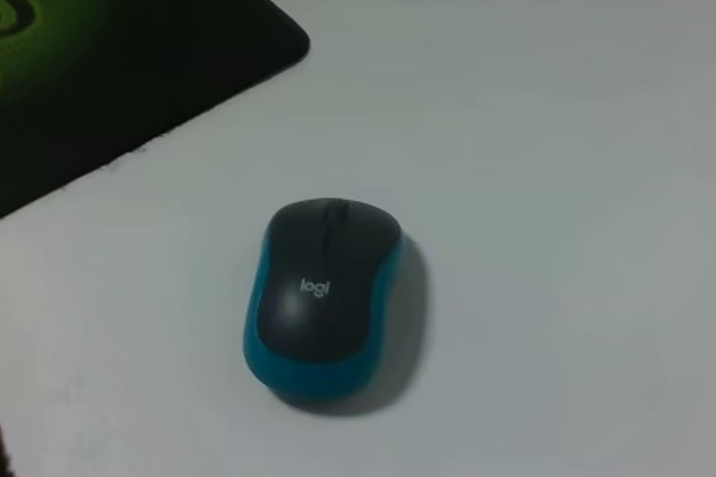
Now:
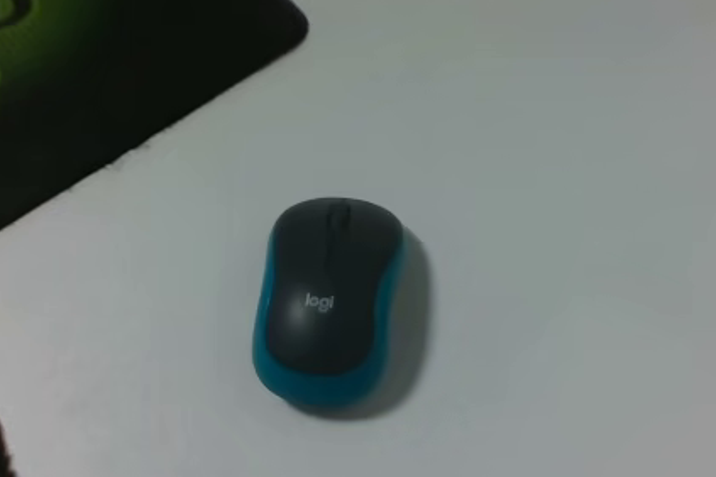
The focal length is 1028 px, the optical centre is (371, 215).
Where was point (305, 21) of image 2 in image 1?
[306, 38]
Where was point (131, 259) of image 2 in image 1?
[123, 255]
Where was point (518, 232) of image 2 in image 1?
[516, 238]
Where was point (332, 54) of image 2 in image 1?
[332, 70]
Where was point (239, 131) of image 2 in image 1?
[237, 137]
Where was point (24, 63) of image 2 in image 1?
[25, 69]
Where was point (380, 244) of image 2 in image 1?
[377, 237]
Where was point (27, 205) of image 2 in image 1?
[21, 201]
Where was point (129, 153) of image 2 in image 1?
[125, 155]
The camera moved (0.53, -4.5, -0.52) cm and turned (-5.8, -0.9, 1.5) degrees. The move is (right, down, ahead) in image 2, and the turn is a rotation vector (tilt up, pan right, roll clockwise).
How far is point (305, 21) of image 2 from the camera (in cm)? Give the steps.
Match in image 1: (306, 38)
Lens distortion: small
Without the rotation = (306, 38) rotated by (5.8, 0.9, -1.5) degrees = (315, -70)
Disparity in y = -70 − 21 = -91 px
Pixels from centre = -70 − 215 = -285 px
Depth = (focal length × move down − pixels from centre × move ahead) ÷ disparity = (1028 × (-4.5) − (-285) × (-0.52)) ÷ (-91) = (-4626 − 148.2) ÷ (-91) = -4774.2 ÷ (-91) = 52.5 cm
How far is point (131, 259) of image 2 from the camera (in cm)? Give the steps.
Match in image 1: (123, 255)
Lens distortion: small
Without the rotation = (123, 255) rotated by (5.8, 0.9, -1.5) degrees = (140, 157)
Disparity in y = 157 − 259 = -102 px
Pixels from centre = 157 − 215 = -58 px
Depth = (focal length × move down − pixels from centre × move ahead) ÷ disparity = (1028 × (-4.5) − (-58) × (-0.52)) ÷ (-102) = (-4626 − 30.16) ÷ (-102) = -4656.16 ÷ (-102) = 45.6 cm
